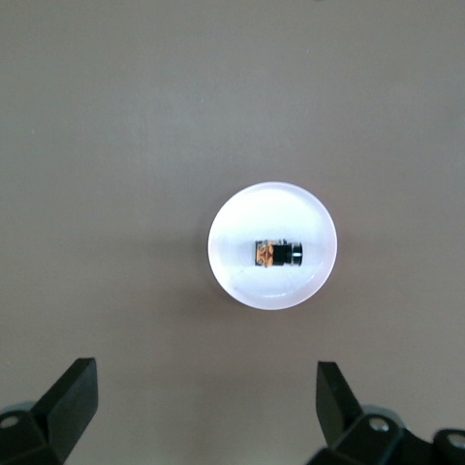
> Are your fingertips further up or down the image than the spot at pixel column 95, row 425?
up
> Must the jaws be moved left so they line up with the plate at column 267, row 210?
no
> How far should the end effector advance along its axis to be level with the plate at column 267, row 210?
around 0.390 meters
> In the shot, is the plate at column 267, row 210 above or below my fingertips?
above
